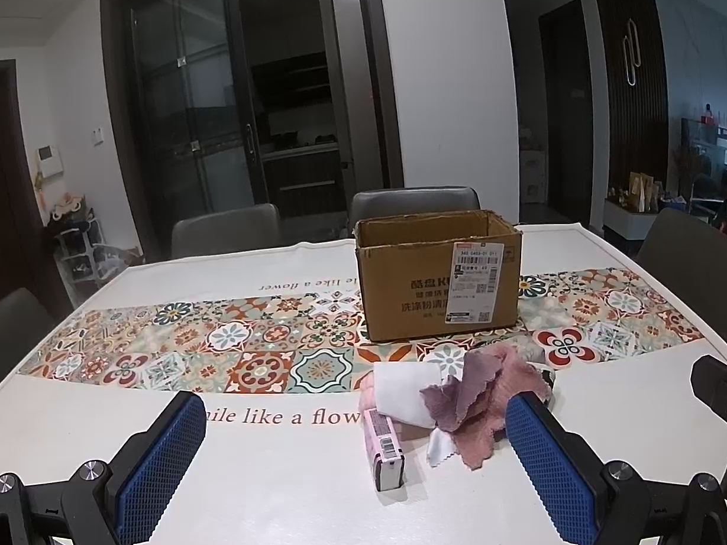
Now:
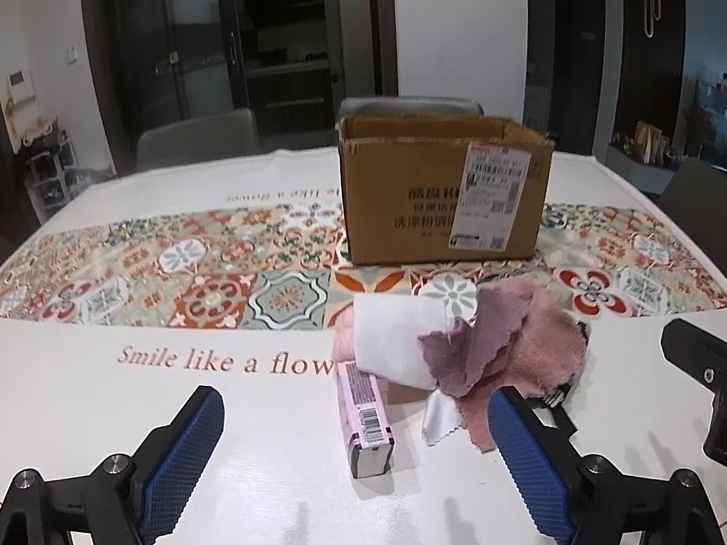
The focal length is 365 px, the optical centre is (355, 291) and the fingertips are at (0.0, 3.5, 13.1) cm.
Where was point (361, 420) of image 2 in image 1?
[381, 445]
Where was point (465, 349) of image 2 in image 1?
[455, 397]
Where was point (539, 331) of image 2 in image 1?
[510, 380]
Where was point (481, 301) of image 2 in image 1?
[467, 362]
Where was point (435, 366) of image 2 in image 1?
[433, 410]
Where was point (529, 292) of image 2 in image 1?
[503, 352]
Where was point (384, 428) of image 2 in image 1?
[397, 449]
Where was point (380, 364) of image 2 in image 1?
[394, 410]
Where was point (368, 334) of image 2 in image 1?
[385, 391]
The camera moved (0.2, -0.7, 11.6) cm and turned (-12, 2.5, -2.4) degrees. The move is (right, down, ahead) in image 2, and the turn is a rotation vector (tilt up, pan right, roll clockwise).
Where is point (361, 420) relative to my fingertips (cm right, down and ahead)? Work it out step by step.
In image 1: (381, 445)
Lens distortion: too large to triangulate
Depth ~ 21.9 cm
Right of the camera ~ 0.4 cm
Down from the camera ~ 8.1 cm
From the fingertips = (right, down, depth) - fingertips = (0.4, 8.1, 21.9) - (0.0, 3.5, 13.1) = (0.4, 4.6, 8.8) cm
Between the fingers? no
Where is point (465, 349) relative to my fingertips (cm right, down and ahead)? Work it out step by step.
In image 1: (455, 397)
Lens distortion: too large to triangulate
Depth ~ 27.3 cm
Right of the camera ~ 8.6 cm
Down from the camera ~ 4.5 cm
From the fingertips = (right, down, depth) - fingertips = (8.6, 4.5, 27.3) - (0.0, 3.5, 13.1) = (8.6, 1.0, 14.2) cm
Between the fingers? no
